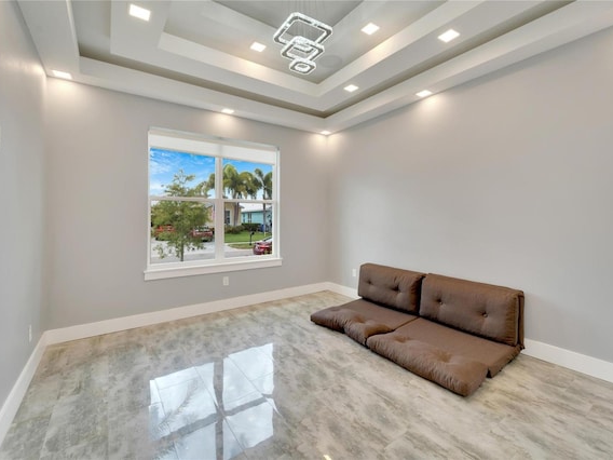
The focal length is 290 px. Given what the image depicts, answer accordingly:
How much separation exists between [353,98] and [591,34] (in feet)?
8.46

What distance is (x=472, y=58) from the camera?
288 centimetres

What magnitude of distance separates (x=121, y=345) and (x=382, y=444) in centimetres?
277

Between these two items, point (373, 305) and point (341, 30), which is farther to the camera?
point (373, 305)

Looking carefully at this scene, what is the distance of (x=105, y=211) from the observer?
3424mm

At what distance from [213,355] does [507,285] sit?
3.06m

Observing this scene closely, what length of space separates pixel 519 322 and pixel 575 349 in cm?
43

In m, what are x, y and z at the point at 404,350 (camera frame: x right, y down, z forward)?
(0.89, 1.09, 2.59)

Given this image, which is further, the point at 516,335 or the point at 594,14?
the point at 516,335

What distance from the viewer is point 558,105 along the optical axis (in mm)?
2544

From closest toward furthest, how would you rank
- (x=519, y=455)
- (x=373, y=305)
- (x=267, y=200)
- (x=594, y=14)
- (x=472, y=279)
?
(x=519, y=455) → (x=594, y=14) → (x=472, y=279) → (x=373, y=305) → (x=267, y=200)

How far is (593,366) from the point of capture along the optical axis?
2.35m

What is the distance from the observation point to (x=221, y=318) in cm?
390

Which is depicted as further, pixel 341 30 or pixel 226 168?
pixel 226 168

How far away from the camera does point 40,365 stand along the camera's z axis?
2.68 m

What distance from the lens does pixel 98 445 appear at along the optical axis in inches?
69.1

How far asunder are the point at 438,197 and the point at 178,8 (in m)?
3.32

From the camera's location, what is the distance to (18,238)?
7.29 ft

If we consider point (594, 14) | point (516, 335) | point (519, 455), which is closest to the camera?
point (519, 455)

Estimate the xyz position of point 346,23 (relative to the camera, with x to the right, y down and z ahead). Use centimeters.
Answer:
(40, -200, 278)

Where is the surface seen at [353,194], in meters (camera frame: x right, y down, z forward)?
(0.79, -0.58, 4.78)

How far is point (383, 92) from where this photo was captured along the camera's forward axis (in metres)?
3.83

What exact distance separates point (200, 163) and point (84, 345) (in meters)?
2.54
